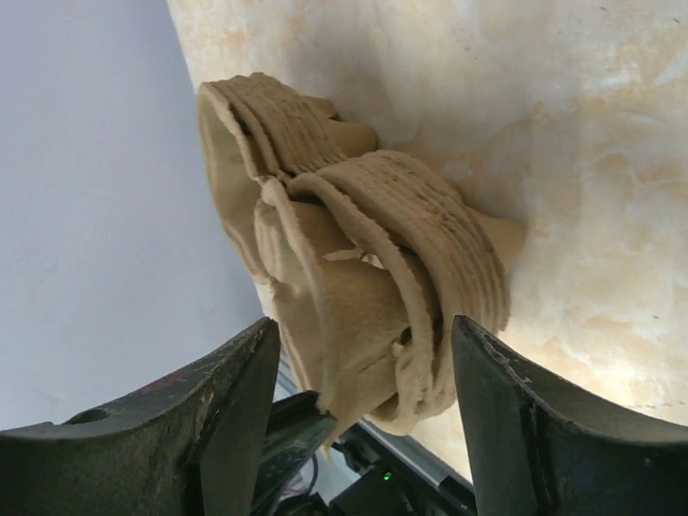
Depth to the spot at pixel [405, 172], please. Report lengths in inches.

around 7.6 in

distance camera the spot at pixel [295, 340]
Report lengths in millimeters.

around 229 mm

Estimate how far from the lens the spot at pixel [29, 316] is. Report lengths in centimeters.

around 50.8 cm

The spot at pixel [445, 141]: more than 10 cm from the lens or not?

yes

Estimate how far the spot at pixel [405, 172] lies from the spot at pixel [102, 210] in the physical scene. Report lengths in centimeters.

around 43.7 cm

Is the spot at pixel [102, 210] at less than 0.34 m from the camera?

no

